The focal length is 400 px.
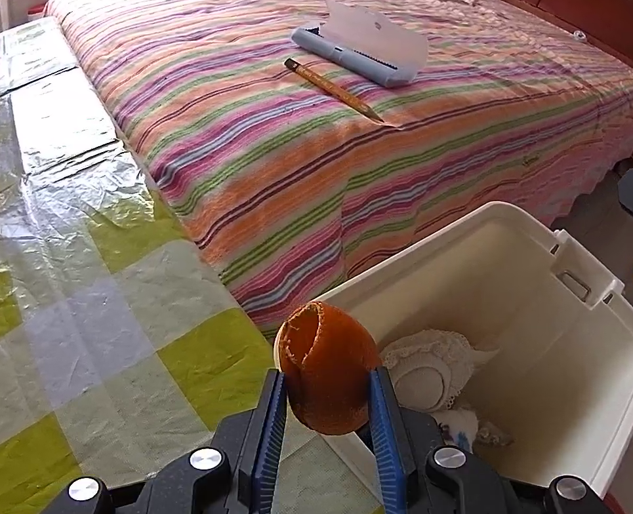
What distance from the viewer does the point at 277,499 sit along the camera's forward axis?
0.431 feet

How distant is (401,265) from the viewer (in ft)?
0.711

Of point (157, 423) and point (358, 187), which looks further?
point (358, 187)

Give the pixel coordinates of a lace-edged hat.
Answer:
(428, 374)

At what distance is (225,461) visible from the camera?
73 mm

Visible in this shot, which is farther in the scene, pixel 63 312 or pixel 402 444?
pixel 63 312

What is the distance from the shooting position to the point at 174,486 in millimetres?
64

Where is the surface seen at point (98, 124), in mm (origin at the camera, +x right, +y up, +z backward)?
(-191, 119, -305)

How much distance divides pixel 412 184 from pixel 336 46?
183mm

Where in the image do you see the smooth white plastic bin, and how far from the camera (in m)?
[621,380], 0.211 m

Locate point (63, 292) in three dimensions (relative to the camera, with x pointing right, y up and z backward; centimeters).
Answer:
(-13.4, -1.6, -18.4)

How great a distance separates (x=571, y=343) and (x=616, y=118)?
904mm

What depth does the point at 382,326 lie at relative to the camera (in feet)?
0.776

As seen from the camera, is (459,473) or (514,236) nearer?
(459,473)

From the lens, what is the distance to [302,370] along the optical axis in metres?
0.109

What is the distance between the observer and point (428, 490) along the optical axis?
0.218 ft

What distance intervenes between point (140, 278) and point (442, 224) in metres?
0.355

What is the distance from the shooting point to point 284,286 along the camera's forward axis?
0.929 ft

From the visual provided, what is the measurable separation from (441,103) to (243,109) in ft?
0.674
